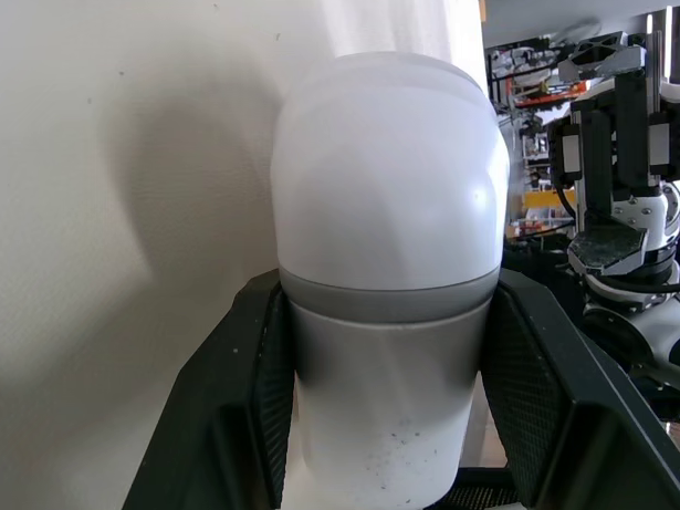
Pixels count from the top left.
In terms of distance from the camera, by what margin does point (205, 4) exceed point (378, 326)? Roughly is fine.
Roughly 1 inch.
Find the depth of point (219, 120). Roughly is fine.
Roughly 4 inches.
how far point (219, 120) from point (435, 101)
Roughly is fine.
Roughly 2 inches.
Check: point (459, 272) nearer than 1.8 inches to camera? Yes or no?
No.
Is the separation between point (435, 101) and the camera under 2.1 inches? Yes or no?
No.
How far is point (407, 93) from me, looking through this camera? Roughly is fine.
Roughly 3 inches.
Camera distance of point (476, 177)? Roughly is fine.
Roughly 3 inches.
